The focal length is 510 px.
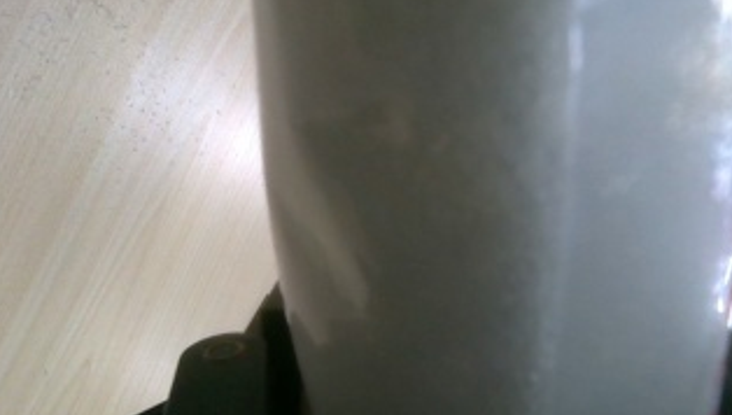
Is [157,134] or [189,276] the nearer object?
[157,134]

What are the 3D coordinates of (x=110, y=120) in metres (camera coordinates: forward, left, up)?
(0.223, 0.106, 0.036)

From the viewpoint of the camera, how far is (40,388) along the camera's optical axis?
0.25 meters

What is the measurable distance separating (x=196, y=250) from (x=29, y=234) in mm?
139

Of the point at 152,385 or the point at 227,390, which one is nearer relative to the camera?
the point at 227,390

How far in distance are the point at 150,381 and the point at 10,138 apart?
0.750ft

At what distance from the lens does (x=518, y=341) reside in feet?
0.19

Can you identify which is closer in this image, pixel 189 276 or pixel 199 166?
pixel 199 166

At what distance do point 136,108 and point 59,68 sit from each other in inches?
1.80

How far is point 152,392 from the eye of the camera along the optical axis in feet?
1.22

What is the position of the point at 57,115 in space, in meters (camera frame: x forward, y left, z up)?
(0.197, 0.112, 0.033)

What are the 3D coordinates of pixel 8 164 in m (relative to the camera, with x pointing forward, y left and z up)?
(0.186, 0.123, 0.015)

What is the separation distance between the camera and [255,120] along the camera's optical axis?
346mm

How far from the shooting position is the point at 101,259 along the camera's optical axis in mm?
255

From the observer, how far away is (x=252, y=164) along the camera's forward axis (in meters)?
0.37

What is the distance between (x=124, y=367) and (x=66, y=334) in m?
0.08

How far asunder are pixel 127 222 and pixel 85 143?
0.189ft

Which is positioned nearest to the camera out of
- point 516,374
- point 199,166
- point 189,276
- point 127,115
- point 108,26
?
point 516,374

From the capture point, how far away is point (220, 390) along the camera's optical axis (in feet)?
0.23

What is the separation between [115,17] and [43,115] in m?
0.05

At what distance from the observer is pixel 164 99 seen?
249 mm

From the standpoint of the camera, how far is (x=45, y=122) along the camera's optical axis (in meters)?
0.19

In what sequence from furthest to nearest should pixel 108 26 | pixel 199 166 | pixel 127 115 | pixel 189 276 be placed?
pixel 189 276
pixel 199 166
pixel 127 115
pixel 108 26
